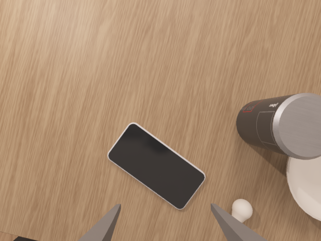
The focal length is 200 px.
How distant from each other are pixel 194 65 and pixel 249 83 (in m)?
0.09

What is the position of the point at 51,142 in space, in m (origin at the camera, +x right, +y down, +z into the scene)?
(-0.176, 0.035, 0.319)

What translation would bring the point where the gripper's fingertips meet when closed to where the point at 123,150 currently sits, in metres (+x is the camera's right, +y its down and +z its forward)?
(-0.063, -0.021, 0.153)

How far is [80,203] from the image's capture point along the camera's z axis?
1.056 feet

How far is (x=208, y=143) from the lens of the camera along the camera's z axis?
322 mm

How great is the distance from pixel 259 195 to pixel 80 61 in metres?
0.37

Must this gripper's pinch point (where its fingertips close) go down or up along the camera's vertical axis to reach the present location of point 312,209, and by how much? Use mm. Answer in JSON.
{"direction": "down", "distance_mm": 65}

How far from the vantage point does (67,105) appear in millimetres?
318

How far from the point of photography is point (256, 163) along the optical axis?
32.4cm

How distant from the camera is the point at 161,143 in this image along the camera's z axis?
0.31 metres

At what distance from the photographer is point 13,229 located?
32.1cm

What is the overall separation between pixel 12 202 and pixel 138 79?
28.6 centimetres

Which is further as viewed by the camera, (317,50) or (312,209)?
(317,50)

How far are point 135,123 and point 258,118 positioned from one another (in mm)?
175

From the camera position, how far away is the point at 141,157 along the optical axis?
313mm

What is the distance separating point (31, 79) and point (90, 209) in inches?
9.18

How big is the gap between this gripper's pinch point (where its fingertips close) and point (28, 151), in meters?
0.27

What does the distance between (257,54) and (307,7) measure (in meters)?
0.11

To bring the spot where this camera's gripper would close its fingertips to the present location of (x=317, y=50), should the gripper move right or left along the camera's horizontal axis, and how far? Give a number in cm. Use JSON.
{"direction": "right", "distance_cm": 25.2}

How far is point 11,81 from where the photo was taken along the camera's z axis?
0.32m

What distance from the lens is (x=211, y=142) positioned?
322 millimetres

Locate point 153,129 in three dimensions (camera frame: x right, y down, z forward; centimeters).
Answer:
(-1.1, 1.4, 32.1)

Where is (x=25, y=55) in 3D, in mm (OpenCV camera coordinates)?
(-217, -104, 316)
